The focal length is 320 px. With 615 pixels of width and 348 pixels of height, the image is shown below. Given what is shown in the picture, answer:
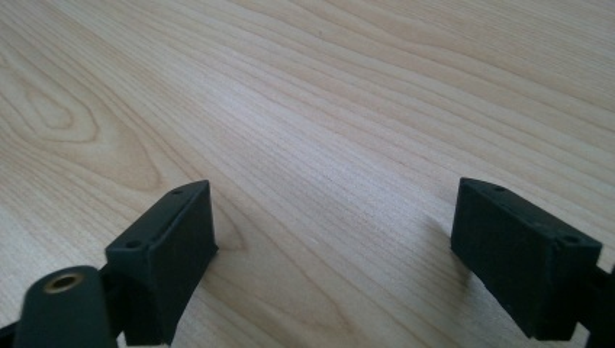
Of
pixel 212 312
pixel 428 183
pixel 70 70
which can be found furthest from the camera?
pixel 70 70

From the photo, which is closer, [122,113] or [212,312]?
[212,312]

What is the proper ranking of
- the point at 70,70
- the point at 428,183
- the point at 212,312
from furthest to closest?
1. the point at 70,70
2. the point at 428,183
3. the point at 212,312

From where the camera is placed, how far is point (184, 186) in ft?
0.28

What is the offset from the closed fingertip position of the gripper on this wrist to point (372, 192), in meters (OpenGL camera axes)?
(0.014, 0.002, 0.000)

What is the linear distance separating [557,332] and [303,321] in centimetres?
6.0

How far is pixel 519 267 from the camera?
67mm

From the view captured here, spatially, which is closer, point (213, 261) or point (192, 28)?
point (213, 261)

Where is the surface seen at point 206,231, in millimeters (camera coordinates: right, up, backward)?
(-27, -15, -85)

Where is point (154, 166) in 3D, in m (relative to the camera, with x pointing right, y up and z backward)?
(-0.057, 0.003, -0.117)

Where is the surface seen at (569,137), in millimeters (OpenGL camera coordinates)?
(106, 15, -125)

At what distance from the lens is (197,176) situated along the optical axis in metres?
0.12

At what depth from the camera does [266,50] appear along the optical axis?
0.484ft

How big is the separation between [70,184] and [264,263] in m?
0.08

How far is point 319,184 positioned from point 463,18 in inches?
4.82

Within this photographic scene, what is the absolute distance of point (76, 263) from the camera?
0.10 metres

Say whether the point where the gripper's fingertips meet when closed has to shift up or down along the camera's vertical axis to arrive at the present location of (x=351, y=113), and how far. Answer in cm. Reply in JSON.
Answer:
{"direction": "up", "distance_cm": 3.3}

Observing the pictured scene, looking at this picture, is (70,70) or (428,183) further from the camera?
(70,70)

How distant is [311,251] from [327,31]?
0.11 meters

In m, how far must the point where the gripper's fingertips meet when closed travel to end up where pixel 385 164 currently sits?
0.03

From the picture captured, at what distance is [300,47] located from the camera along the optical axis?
0.15 meters

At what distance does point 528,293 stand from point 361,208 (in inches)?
2.12

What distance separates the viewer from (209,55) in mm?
146

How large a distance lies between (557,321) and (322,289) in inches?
2.25

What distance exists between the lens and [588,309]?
0.06 metres

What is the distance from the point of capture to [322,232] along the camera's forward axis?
0.345 ft

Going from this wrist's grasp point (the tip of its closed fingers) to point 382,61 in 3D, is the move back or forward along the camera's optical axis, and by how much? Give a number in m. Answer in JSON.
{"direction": "forward", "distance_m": 0.032}
